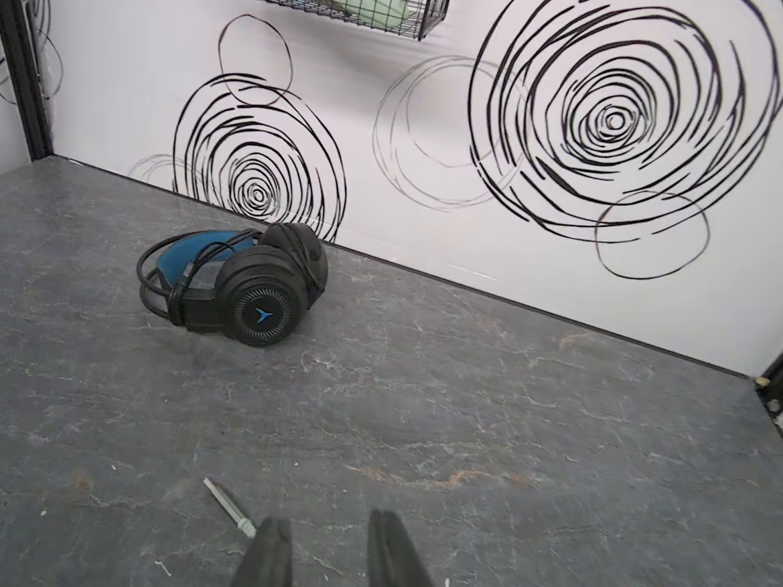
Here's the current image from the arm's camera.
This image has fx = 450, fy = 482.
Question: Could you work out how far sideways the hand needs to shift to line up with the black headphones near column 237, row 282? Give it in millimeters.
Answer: left by 85

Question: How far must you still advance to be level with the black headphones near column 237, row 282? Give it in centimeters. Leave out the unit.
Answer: 34

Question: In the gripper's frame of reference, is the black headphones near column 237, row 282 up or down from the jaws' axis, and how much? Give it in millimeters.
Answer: down by 117

